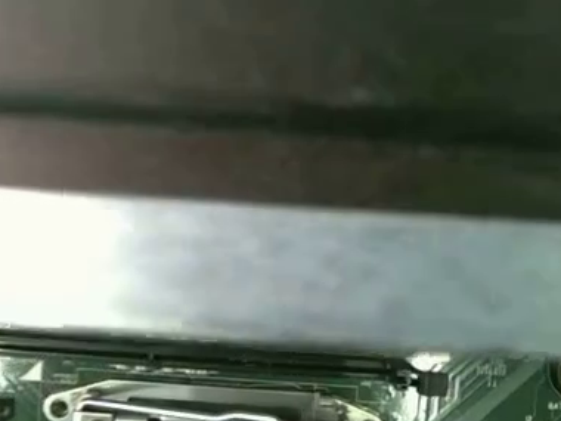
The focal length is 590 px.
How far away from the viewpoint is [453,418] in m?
0.18

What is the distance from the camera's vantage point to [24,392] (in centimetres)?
17.0

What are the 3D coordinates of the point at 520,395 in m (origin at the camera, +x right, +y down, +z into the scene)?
(0.075, 0.058, 0.186)

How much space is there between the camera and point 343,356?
176mm

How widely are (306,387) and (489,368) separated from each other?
58 mm

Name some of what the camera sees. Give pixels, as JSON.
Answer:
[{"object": "case wall", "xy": [231, 247]}, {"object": "thin wire lever", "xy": [200, 415]}]

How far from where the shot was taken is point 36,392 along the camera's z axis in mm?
170

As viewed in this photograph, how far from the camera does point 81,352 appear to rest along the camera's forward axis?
0.560ft

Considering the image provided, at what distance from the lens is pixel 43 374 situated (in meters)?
0.17

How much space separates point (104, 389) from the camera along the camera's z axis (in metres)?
0.17

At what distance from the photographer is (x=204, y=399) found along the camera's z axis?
172 mm

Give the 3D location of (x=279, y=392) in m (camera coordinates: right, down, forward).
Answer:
(0.000, 0.055, 0.175)

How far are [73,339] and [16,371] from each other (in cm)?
2.1
